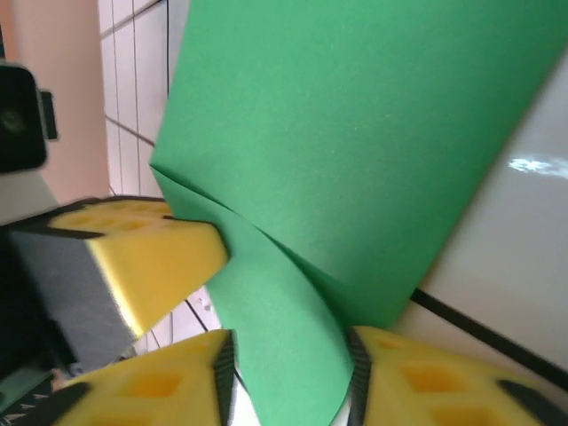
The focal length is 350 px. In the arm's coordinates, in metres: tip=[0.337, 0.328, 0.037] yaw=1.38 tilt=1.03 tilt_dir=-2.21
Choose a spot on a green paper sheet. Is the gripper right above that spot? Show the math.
Green paper sheet: at (295, 361)
Spot straight below the gripper: (344, 329)
Offset right in the image ≈ -0.022 m
Offset up in the image ≈ -0.018 m
Image right, in the arm's axes = (cos(yaw), sin(yaw)) = (cos(1.38), sin(1.38)) = (0.190, 0.982)
Image up, in the arm's axes = (-sin(yaw), cos(yaw)) = (-0.982, 0.190)
Move = offset right · image right + offset up · image up = -0.022 · (0.190, 0.982) + (-0.018) · (-0.982, 0.190) = (0.013, -0.025) m
Goal = tip + move = (0.337, 0.328) + (0.013, -0.025) = (0.350, 0.303) m
Distance to move = √(0.013² + (-0.025)²) = 0.028 m
Lined up (within 0.02 m)? 0.028 ≥ 0.02, so no
